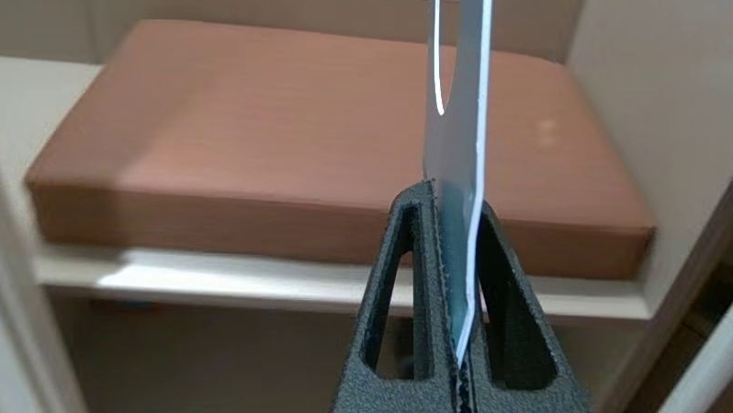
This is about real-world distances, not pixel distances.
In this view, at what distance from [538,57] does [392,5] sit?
0.262 metres

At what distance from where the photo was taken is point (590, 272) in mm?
693

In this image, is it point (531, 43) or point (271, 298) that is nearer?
point (271, 298)

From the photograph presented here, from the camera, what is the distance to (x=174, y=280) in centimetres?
64.6

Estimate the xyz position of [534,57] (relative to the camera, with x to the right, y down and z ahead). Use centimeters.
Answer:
(28.1, -24.9, 100.1)

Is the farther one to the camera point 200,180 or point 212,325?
point 212,325

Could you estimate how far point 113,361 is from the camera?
0.966 meters

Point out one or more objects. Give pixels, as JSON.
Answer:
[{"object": "sign", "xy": [465, 58]}]

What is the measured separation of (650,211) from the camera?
0.680m

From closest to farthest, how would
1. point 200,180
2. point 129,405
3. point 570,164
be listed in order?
1. point 200,180
2. point 570,164
3. point 129,405

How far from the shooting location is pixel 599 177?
71.6 cm

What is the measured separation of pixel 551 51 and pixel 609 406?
1.885 feet

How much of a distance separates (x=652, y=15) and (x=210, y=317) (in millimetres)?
826

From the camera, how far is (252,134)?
0.709 meters

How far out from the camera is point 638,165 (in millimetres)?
723

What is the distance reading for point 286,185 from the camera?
0.641m

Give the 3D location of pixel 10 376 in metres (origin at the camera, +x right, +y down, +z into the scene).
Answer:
(-0.342, 0.163, 0.568)

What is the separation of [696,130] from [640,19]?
0.218 metres
